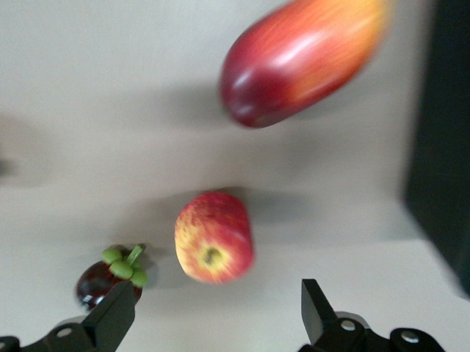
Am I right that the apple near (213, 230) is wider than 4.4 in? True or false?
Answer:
false
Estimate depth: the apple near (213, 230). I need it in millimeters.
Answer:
218
